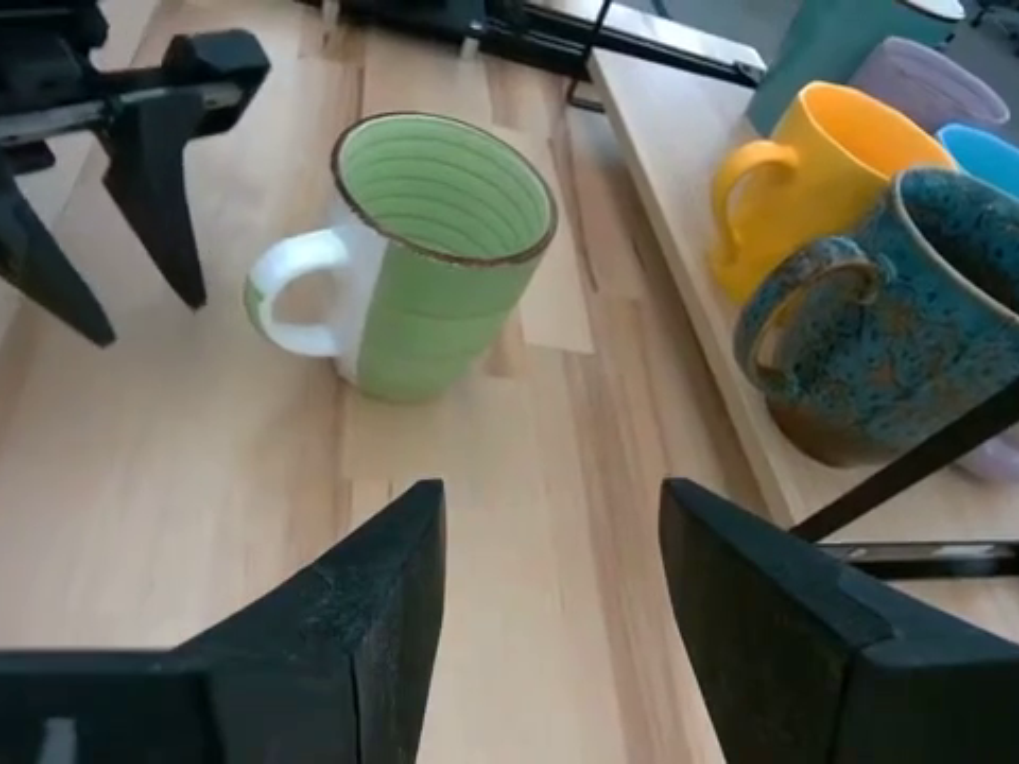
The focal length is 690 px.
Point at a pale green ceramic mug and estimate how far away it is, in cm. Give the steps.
Pixel: (465, 189)
Edge pixels: (335, 360), (486, 134)
Size in pixels = √((486 − 335)² + (360 − 134)²) = 272 px
True size ≈ 11.4 cm
Depth = focal length × true size ÷ size in pixels = 690 × 11.4 ÷ 272 = 28.9 cm
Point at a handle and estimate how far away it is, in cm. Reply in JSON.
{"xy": [311, 253], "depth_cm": 24.6}
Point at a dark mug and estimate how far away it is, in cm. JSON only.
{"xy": [913, 308], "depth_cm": 24.6}
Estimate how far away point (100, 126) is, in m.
0.26
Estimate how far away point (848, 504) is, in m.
0.27
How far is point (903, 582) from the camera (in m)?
0.35
